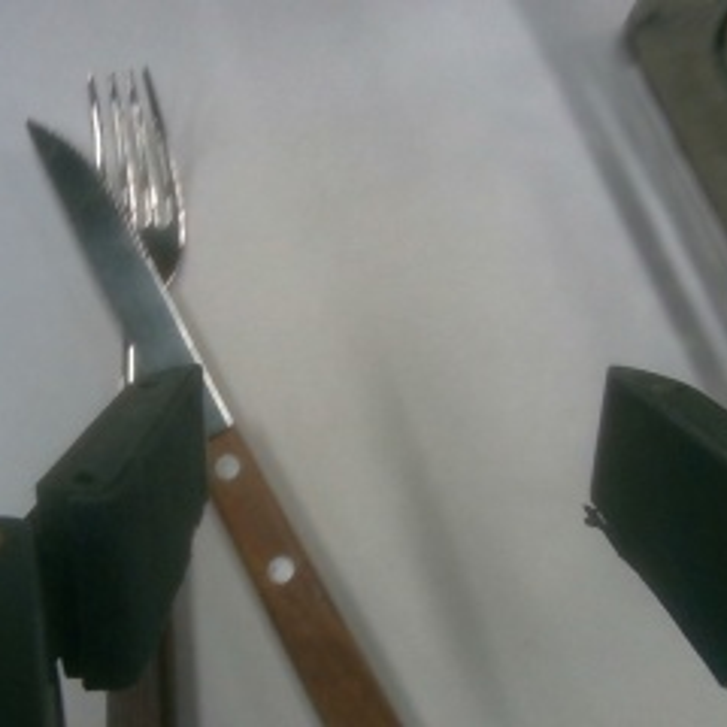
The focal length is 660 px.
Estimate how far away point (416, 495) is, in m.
0.169
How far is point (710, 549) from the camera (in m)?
0.075
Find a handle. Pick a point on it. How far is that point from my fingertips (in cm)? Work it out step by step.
Where the fingertips would meet: pixel (393, 402), depth ≈ 11.2 cm
Handle: pixel (316, 640), depth ≈ 15.0 cm
Forward = object depth - fingertip depth = 15.0 - 11.2 = 3.8 cm
Right of the fingertips ≈ -1.4 cm
Down from the fingertips ≈ 5.7 cm
Total distance = sqrt(forward^2 + right^2 + down^2) = sqrt(3.8^2 + (-1.4)^2 + 5.7^2) = 7.0 cm
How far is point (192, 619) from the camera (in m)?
0.161
